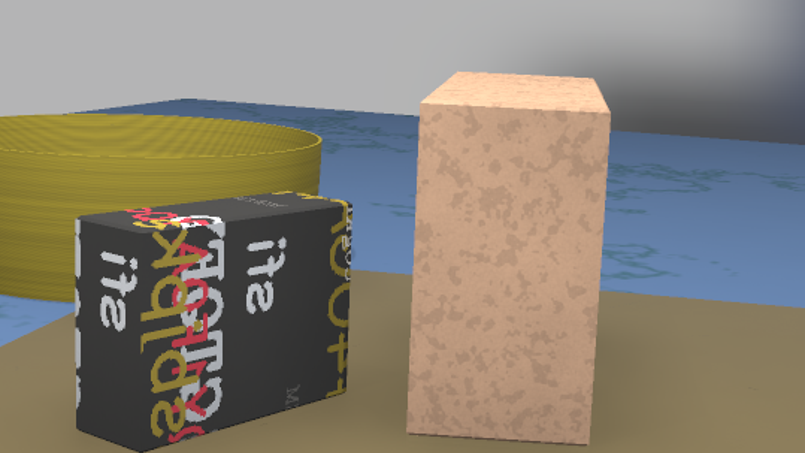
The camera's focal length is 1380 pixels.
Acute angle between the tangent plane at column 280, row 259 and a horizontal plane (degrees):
90°
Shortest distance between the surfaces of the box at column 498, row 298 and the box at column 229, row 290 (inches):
0.8 inches
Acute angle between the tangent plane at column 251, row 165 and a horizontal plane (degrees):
89°
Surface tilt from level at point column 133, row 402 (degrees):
90°
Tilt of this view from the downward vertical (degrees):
80°
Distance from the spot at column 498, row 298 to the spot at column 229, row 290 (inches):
2.6 inches
